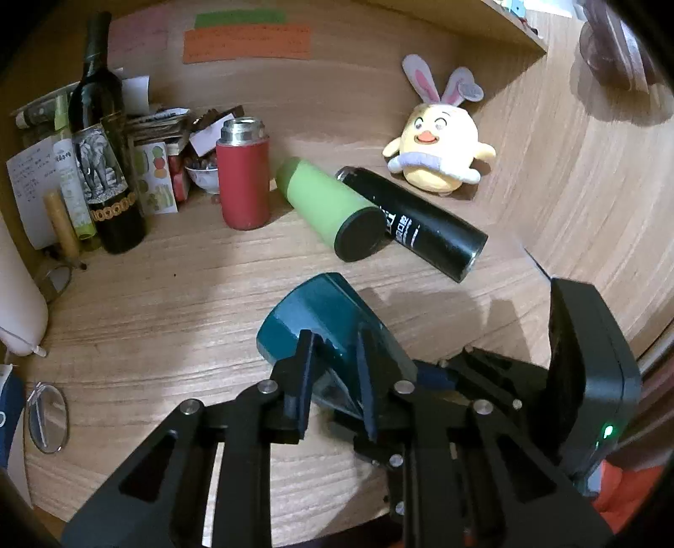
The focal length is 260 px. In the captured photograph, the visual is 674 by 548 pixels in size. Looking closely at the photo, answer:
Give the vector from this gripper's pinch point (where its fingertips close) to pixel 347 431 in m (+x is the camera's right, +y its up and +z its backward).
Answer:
(0.007, -0.069, -0.017)

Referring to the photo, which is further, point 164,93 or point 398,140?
point 398,140

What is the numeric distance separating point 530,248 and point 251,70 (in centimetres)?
54.6

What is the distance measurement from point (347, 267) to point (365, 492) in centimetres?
20.7

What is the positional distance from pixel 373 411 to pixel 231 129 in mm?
263

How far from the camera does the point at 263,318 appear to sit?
0.680ft

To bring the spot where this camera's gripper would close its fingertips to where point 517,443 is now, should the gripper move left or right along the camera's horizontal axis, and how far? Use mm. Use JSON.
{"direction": "right", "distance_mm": 49}

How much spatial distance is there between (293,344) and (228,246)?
0.184m

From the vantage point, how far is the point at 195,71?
0.263m

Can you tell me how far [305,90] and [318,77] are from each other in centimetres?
3.4

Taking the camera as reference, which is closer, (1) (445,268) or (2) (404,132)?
(1) (445,268)

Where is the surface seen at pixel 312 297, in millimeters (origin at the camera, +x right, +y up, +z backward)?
(-13, -13, -135)

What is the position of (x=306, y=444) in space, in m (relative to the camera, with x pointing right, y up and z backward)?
(-0.019, -0.109, -0.138)

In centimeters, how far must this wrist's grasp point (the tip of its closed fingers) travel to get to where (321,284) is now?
3.1

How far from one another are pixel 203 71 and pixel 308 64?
17.2 centimetres

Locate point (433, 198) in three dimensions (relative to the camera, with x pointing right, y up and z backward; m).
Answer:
(0.176, 0.135, -0.435)

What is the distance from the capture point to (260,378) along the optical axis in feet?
0.550

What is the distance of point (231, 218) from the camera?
28.0cm

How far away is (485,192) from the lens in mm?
425

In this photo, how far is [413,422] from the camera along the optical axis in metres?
0.062

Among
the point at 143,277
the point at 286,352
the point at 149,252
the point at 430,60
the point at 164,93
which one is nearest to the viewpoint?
the point at 286,352

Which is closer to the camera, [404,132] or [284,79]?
[284,79]

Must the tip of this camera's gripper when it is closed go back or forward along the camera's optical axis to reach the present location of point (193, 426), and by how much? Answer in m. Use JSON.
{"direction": "back", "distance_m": 0.074}

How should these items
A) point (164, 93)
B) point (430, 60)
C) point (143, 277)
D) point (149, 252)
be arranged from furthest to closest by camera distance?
1. point (430, 60)
2. point (164, 93)
3. point (149, 252)
4. point (143, 277)

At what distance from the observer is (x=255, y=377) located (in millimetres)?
168

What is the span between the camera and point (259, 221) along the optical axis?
0.293 meters

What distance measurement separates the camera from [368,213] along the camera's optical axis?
0.784 ft
